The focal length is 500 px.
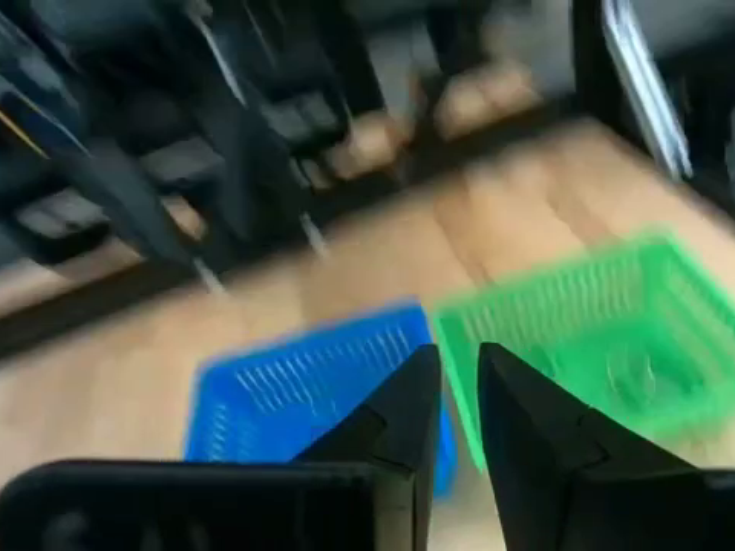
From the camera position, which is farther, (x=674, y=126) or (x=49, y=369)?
(x=49, y=369)

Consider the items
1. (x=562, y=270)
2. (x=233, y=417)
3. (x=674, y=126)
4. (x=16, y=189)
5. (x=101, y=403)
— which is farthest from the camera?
(x=101, y=403)

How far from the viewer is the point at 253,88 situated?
10.58 inches

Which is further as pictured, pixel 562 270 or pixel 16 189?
pixel 562 270

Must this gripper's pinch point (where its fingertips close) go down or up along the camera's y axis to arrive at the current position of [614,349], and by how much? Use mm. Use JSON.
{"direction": "down", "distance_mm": 27}

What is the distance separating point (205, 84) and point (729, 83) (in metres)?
0.50

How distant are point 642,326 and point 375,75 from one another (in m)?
0.73

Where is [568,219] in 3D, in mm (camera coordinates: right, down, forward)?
(169, -47, 401)

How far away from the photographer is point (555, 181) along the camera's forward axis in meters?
0.44

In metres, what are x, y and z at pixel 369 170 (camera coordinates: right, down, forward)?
(0.004, -0.104, 0.493)

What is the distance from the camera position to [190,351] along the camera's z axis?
1.447 feet

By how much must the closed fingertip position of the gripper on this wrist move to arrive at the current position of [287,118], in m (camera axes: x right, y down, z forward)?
(-0.064, -0.108, 0.174)

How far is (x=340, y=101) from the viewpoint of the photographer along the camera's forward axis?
0.29 meters

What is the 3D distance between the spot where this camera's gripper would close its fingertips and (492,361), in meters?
0.02

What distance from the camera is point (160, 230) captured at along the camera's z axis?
28.0 cm

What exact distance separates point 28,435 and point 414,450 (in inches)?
18.93

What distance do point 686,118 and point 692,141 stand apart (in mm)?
27

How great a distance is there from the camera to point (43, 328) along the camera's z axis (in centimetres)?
51.0

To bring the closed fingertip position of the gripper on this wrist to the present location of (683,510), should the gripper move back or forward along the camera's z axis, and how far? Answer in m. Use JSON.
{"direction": "back", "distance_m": 0.071}

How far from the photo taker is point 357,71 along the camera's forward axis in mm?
904

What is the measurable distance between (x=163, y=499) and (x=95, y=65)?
0.27 metres

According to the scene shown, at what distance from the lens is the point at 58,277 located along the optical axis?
0.59 m

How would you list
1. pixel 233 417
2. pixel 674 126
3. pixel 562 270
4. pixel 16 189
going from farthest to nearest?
pixel 674 126
pixel 233 417
pixel 562 270
pixel 16 189

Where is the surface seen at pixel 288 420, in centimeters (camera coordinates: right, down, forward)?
(-5.4, 10.0, 34.9)

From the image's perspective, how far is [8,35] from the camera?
9.43 inches

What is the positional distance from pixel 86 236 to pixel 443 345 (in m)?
0.21

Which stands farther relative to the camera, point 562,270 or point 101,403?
point 101,403
